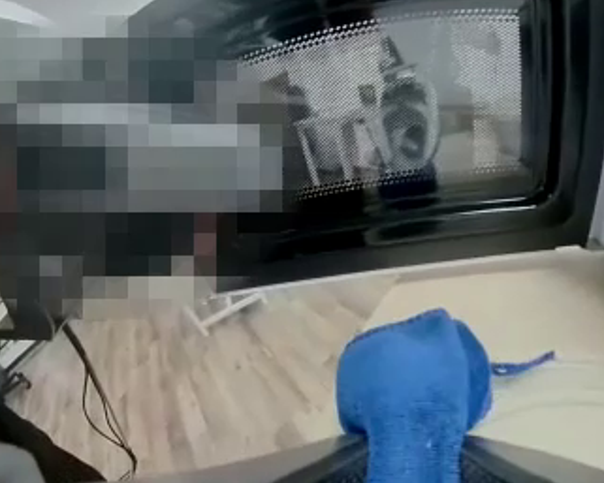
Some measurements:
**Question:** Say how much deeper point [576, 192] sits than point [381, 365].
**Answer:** approx. 5 cm

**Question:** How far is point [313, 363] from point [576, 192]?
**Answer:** approx. 117 cm

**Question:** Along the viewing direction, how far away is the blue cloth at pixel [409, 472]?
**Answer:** approx. 6 cm

